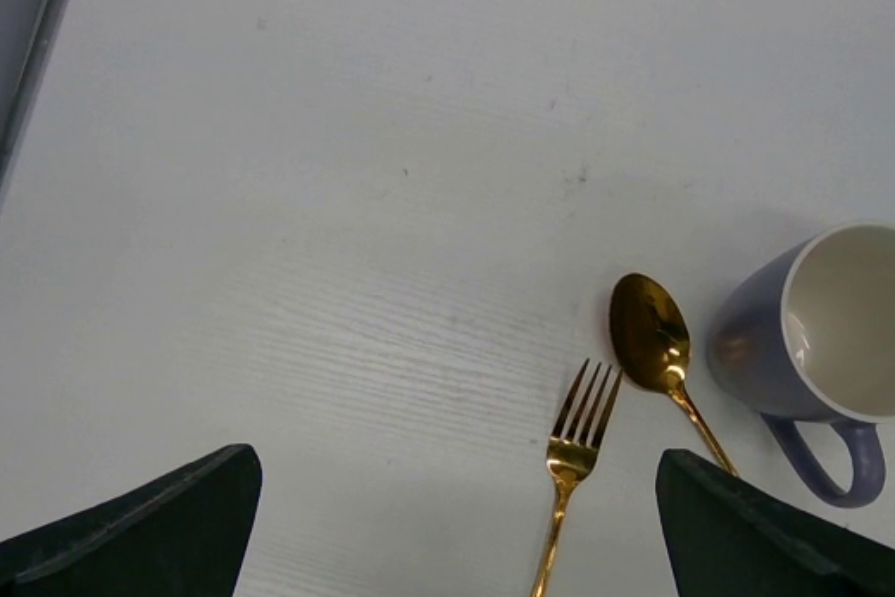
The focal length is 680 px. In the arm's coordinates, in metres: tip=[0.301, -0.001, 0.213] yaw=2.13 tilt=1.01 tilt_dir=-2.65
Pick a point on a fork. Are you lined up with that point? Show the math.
Fork: pixel (573, 458)
Where the gripper would land if lowered straight down: (430, 464)
Gap right in the picture ≈ 0.075 m
Gap up in the picture ≈ 0.004 m
Picture right, in the arm's axes = (cos(yaw), sin(yaw)) = (cos(2.13), sin(2.13)) = (-0.531, 0.848)
Picture up, in the arm's axes = (-sin(yaw), cos(yaw)) = (-0.848, -0.531)
Move = gap right · picture right + gap up · picture up = 0.075 · (-0.531, 0.848) + 0.004 · (-0.848, -0.531) = (-0.043, 0.061) m
Goal = tip + move = (0.301, -0.001) + (-0.043, 0.061) = (0.258, 0.060) m
Distance to move = √((-0.043)² + 0.061²) = 0.075 m
Lined up (within 0.02 m)? 0.075 ≥ 0.02, so no
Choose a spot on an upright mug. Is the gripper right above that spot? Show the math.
Upright mug: pixel (854, 328)
Where the gripper would land if lowered straight down: (430, 464)
Gap right in the picture ≈ 0.200 m
Gap up in the picture ≈ 0.065 m
Picture right, in the arm's axes = (cos(yaw), sin(yaw)) = (cos(2.13), sin(2.13)) = (-0.531, 0.848)
Picture up, in the arm's axes = (-sin(yaw), cos(yaw)) = (-0.848, -0.531)
Move = gap right · picture right + gap up · picture up = 0.200 · (-0.531, 0.848) + 0.065 · (-0.848, -0.531) = (-0.161, 0.135) m
Goal = tip + move = (0.301, -0.001) + (-0.161, 0.135) = (0.140, 0.134) m
Distance to move = √((-0.161)² + 0.135²) = 0.210 m
Lined up (within 0.02 m)? 0.210 ≥ 0.02, so no
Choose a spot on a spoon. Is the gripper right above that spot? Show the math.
Spoon: pixel (654, 328)
Where the gripper would land if lowered straight down: (430, 464)
Gap right in the picture ≈ 0.110 m
Gap up in the picture ≈ 0.068 m
Picture right, in the arm's axes = (cos(yaw), sin(yaw)) = (cos(2.13), sin(2.13)) = (-0.531, 0.848)
Picture up, in the arm's axes = (-sin(yaw), cos(yaw)) = (-0.848, -0.531)
Move = gap right · picture right + gap up · picture up = 0.110 · (-0.531, 0.848) + 0.068 · (-0.848, -0.531) = (-0.116, 0.057) m
Goal = tip + move = (0.301, -0.001) + (-0.116, 0.057) = (0.185, 0.056) m
Distance to move = √((-0.116)² + 0.057²) = 0.129 m
Lined up (within 0.02 m)? 0.129 ≥ 0.02, so no
